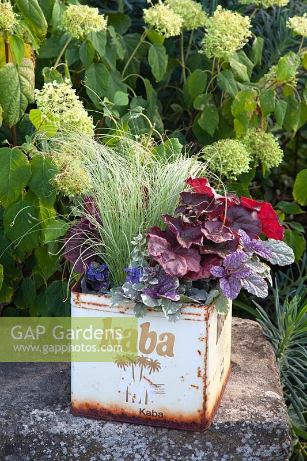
Question: How wide is the square planter tin near (163, 372), so I know how far to open the claw?
Answer: About 0.19 metres.

Question: Would a 0.1 metres slot accommodate the dark burgundy foliage near (210, 233) widthwise? True or false?
Answer: False.

Question: How far apart, point to point, are the green hydrangea bloom near (63, 107) and the dark burgundy foliage near (210, 233)?
Answer: About 0.35 metres.

Question: How long is the green hydrangea bloom near (63, 107) from one end to the other?
Answer: About 0.12 metres.

Question: From this vantage point, how far off is the dark burgundy foliage near (210, 233)?
Answer: About 1.41 metres.

Question: From this vantage point, how far off is the green hydrangea bloom near (63, 107)?
Answer: About 1.52 metres.

